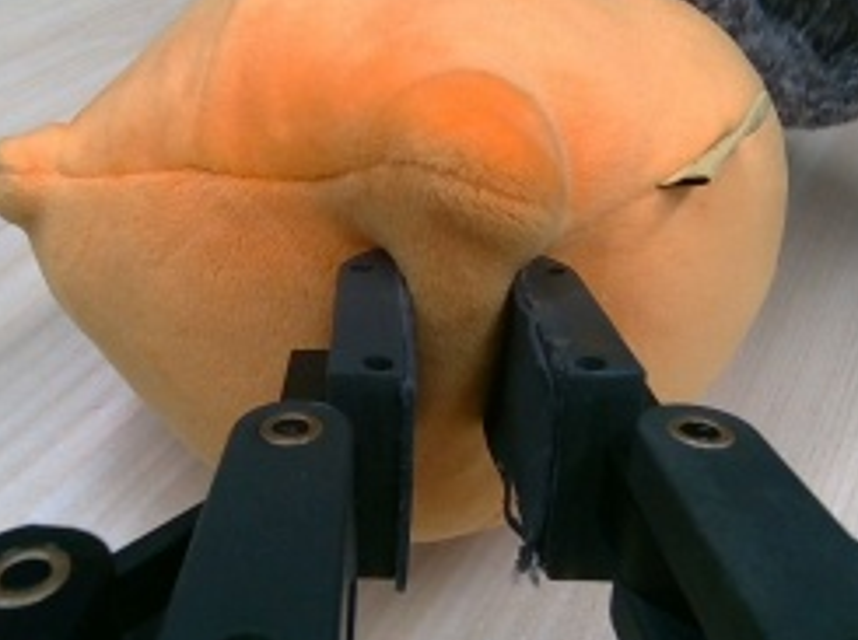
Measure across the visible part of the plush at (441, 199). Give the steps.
True size ≈ 10.7 cm
Edges: (159, 407), (698, 12)
Size in pixels = √((698 - 159)² + (407 - 12)²) = 668 px
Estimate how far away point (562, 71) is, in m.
0.111
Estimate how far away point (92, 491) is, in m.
0.164
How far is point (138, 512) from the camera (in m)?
0.161
